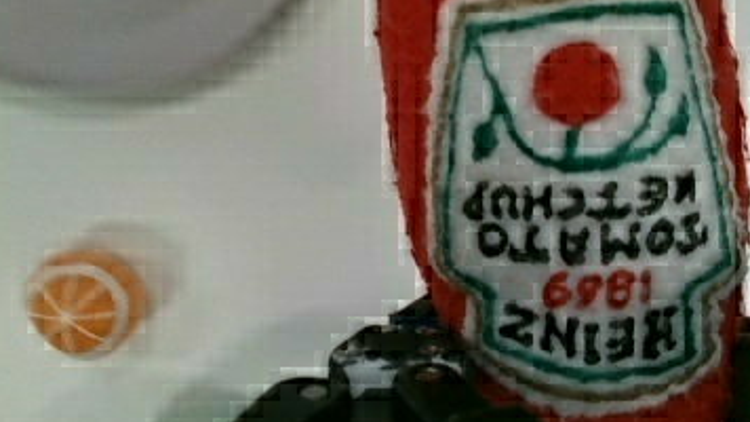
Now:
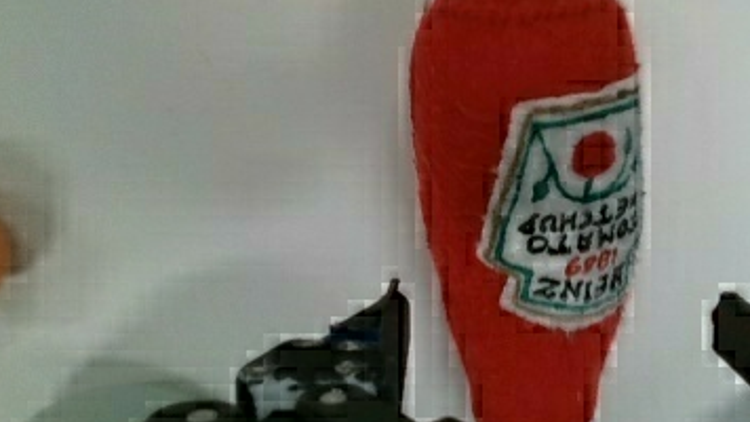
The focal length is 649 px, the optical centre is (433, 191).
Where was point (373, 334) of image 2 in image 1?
on the gripper
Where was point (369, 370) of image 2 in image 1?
on the gripper
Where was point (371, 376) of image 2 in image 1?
on the gripper
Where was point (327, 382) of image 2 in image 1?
on the gripper
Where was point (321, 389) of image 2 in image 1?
on the gripper
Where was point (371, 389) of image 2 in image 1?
on the gripper
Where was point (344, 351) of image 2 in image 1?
on the gripper
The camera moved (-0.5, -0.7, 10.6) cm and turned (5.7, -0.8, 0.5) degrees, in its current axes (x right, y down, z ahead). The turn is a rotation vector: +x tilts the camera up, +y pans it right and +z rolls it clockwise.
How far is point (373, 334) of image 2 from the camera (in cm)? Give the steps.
Same point in image 1: it moves with the camera, so can't triangulate
Depth ~ 13.0 cm
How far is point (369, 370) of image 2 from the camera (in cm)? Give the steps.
Same point in image 1: it moves with the camera, so can't triangulate
Depth ~ 11.4 cm
